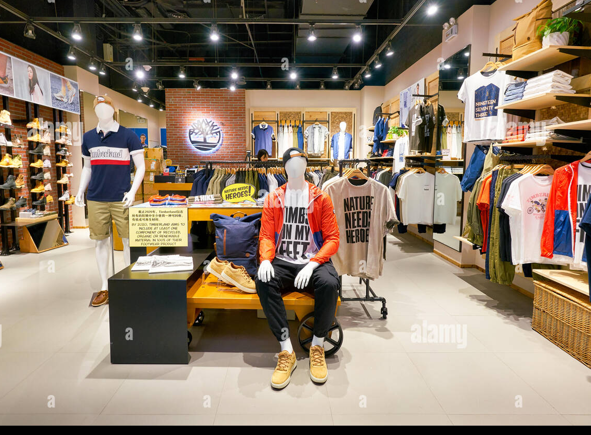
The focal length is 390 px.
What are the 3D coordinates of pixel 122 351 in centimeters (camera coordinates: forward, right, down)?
(268, -120, 93)

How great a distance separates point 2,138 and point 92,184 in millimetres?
3522

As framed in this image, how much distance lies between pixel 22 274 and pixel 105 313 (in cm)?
218

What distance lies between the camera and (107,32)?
31.2 feet

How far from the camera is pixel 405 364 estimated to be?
2.77 metres

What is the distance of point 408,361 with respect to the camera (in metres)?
2.81

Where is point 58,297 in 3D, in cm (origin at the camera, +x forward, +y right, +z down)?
(408, -252, 85)

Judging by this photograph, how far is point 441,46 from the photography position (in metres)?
6.46

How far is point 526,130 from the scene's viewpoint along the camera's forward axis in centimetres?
390

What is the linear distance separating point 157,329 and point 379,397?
59.9 inches

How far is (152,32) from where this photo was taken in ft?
31.3

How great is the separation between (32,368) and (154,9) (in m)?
8.20

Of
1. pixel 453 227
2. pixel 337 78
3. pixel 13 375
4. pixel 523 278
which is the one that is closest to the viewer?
pixel 13 375

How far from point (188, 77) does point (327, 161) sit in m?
6.41

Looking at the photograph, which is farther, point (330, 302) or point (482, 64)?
point (482, 64)

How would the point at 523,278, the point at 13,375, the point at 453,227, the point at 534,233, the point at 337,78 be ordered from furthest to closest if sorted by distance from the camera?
the point at 337,78
the point at 453,227
the point at 523,278
the point at 534,233
the point at 13,375

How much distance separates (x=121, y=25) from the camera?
9616 mm

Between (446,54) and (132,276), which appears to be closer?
(132,276)

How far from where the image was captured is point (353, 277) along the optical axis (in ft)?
16.9

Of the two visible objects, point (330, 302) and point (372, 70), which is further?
point (372, 70)

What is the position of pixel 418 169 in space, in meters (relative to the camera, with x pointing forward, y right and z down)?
(6.09, 1.89, -0.74)

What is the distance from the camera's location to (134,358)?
2.68 meters

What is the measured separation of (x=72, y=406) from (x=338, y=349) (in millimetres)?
1714
